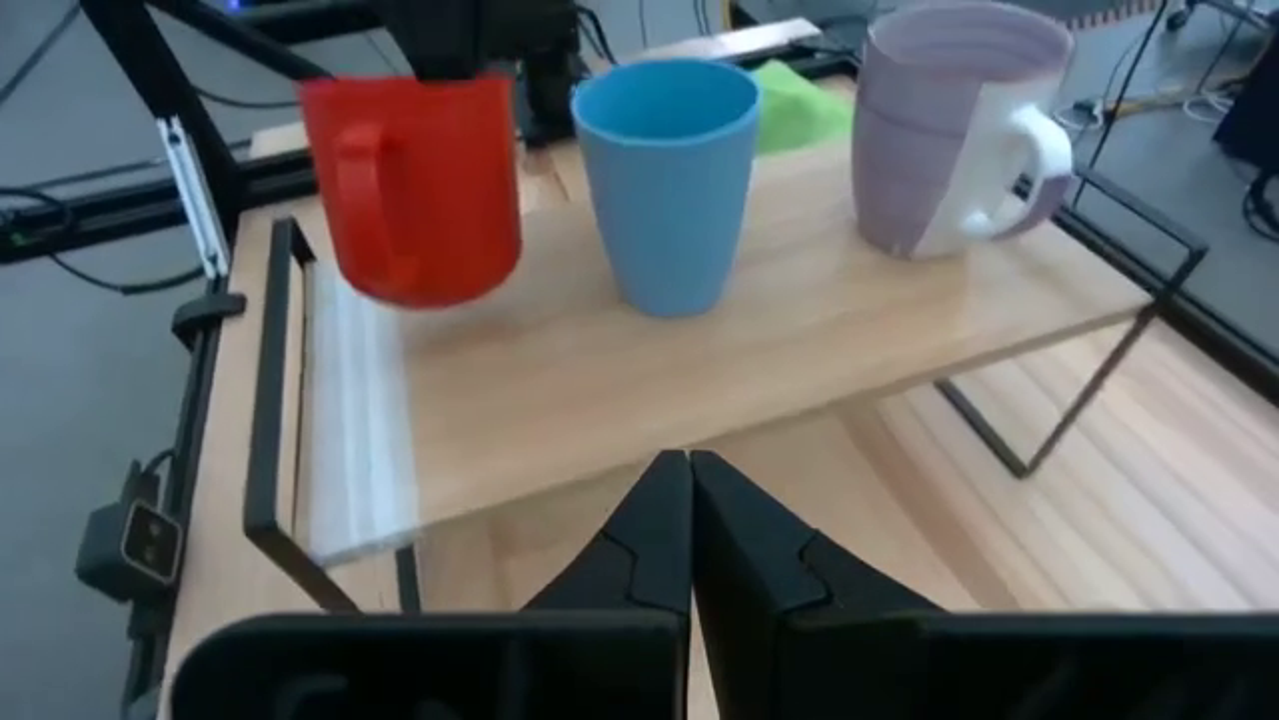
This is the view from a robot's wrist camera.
Input: After rotating this photo by 180 degrees, is the handle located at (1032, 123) to the right or left of the blue cup?
[1] left
[2] right
Output: [1]
Input: In the camera view, does sliding the blue cup toward the handle mean moving it left or right?
[1] right
[2] left
Output: [1]
Input: Which way should the camera pan to bring the red mug to the middle of the frame: right or left?
[1] left
[2] right
Output: [1]
